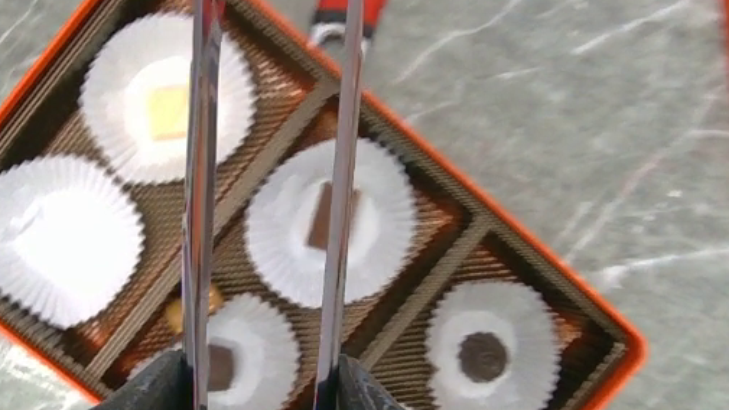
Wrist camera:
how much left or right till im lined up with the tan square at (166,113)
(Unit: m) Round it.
left: 0.06 meters
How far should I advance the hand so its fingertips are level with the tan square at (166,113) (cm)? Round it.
19 centimeters
